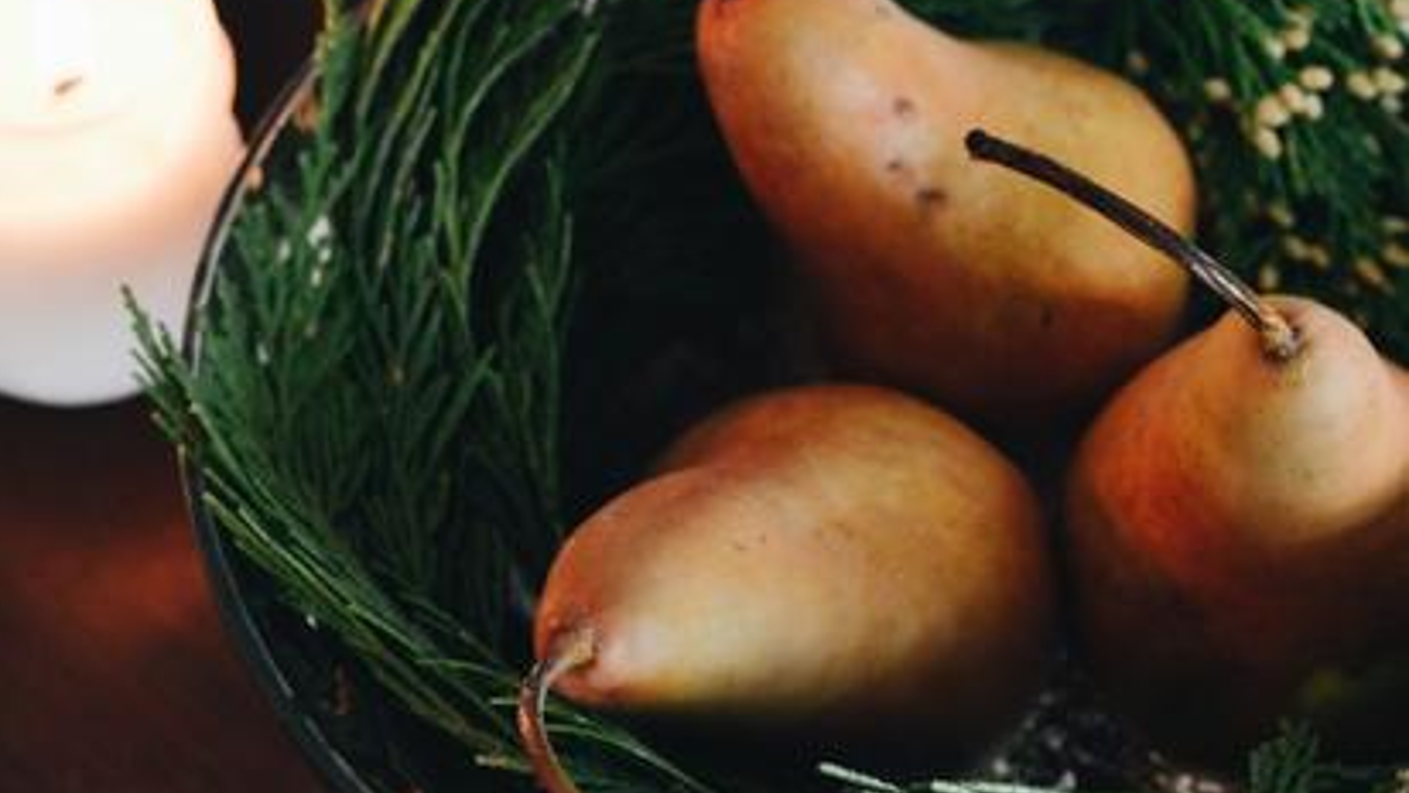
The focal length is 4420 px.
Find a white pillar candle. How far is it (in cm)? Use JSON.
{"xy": [46, 131], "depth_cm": 75.1}
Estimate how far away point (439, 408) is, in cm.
69.1
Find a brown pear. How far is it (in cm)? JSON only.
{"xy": [918, 189], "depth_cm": 67.1}
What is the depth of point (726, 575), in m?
0.62
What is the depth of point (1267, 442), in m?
0.62
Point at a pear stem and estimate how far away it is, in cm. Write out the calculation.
Position in the image: (1143, 230)
Edges: (969, 131), (1301, 340)
Apparent size = √((1301 - 969)² + (340 - 131)²) = 392 px
True size ≈ 5.4 cm
Distance = focal length · true size / apparent size = 4420 · 5.4 / 392 = 60.9 cm
